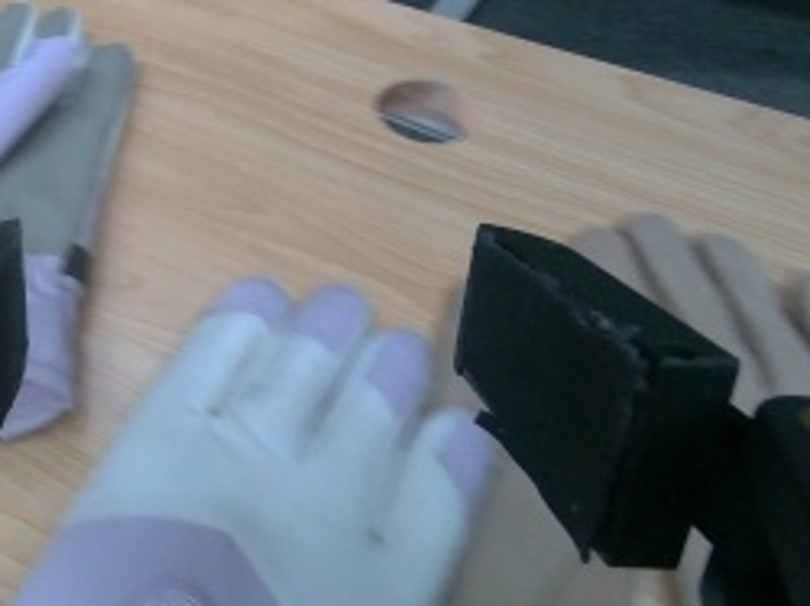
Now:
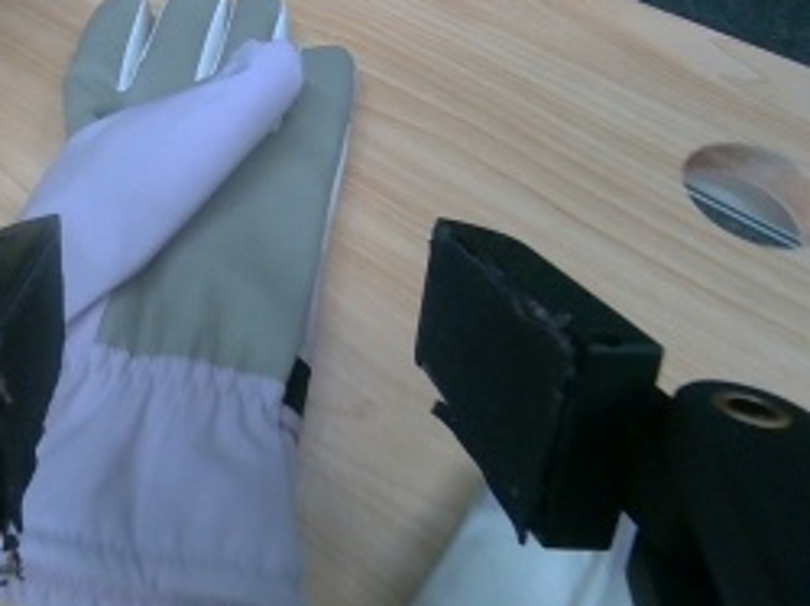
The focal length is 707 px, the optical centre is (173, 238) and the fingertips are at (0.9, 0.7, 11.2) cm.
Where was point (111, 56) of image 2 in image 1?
out of view
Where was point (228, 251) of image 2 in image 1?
[26, 181]
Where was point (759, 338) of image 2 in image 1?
[418, 201]
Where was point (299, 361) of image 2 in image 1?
[77, 247]
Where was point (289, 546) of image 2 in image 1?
[63, 355]
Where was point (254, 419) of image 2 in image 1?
[37, 278]
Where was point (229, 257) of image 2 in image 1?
[26, 185]
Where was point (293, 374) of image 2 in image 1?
[72, 255]
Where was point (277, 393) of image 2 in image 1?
[56, 264]
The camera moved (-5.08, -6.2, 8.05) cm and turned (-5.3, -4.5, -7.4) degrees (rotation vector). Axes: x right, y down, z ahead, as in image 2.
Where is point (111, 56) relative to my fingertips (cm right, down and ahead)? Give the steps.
In image 1: out of view, so can't triangulate
Estimated depth ≈ 27.5 cm
Right of the camera = (x - centre x) * depth / focal length = (111 - 173) * 27.5 / 707 = -2.4 cm
Down from the camera = (y - centre y) * depth / focal length = (56 - 238) * 27.5 / 707 = -7.1 cm
Offset = (right, down, depth) - fingertips = (-2.4, -7.1, 27.5) - (0.9, 0.7, 11.2) = (-3.3, -7.8, 16.3) cm
Between the fingers? no
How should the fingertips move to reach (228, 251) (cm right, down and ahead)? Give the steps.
In image 1: (26, 181)
Lens distortion: small
Without the rotation = (26, 181) rotated by (5.3, 4.5, 7.4) degrees = (94, 101)
Shift in y = 101 - 251 = -150 px
Pixels from centre = 101 - 238 = -137 px
Depth = (focal length * move down - pixels from centre * move ahead) / shift = (707 * (-6.2) - (-137) * 8.05) / (-150) = (-4383.4 - (-1102.85)) / (-150) = -3280.55 / (-150) = 21.9 cm
Right of the camera = (x - centre x) * depth / focal length = (228 - 173) * 21.9 / 707 = 1.7 cm
Down from the camera = (y - centre y) * depth / focal length = (251 - 238) * 21.9 / 707 = 0.4 cm
Offset = (right, down, depth) - fingertips = (1.7, 0.4, 21.9) - (0.9, 0.7, 11.2) = (0.8, -0.3, 10.7) cm
Between the fingers? no
